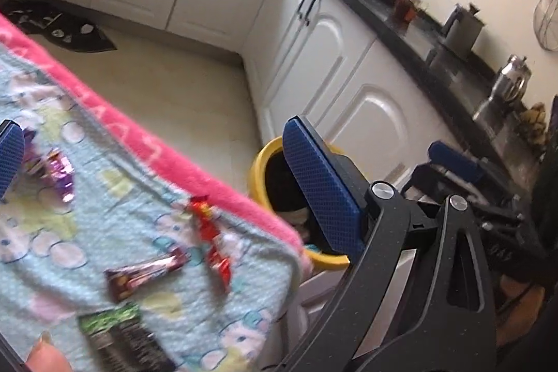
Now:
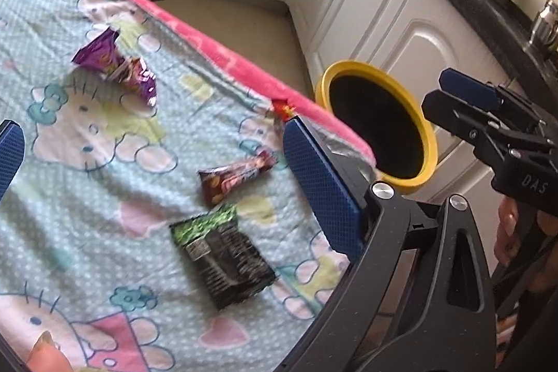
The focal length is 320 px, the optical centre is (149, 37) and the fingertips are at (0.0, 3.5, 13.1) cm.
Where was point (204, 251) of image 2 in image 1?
[107, 342]
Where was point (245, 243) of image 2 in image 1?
[146, 337]
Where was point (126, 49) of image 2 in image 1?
[48, 141]
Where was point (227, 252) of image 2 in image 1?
[127, 346]
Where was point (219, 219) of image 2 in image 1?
[122, 316]
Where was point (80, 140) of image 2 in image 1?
out of view
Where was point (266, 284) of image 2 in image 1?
out of view
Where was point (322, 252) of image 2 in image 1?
[231, 343]
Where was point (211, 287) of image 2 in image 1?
[113, 371]
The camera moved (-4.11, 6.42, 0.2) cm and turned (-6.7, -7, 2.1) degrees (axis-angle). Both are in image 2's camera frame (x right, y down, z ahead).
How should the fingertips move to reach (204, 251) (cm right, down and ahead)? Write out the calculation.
In image 1: (107, 342)
Lens distortion: too large to triangulate
Depth ~ 17.9 cm
Right of the camera ~ 3.8 cm
Down from the camera ~ 14.5 cm
Offset = (right, down, depth) - fingertips = (3.8, 14.5, 17.9) - (0.0, 3.5, 13.1) = (3.8, 11.0, 4.8) cm
Between the fingers? no
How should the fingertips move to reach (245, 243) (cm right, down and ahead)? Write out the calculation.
In image 1: (146, 337)
Lens distortion: too large to triangulate
Depth ~ 18.6 cm
Right of the camera ~ 6.9 cm
Down from the camera ~ 14.7 cm
Offset = (right, down, depth) - fingertips = (6.9, 14.7, 18.6) - (0.0, 3.5, 13.1) = (6.9, 11.2, 5.5) cm
Between the fingers? no
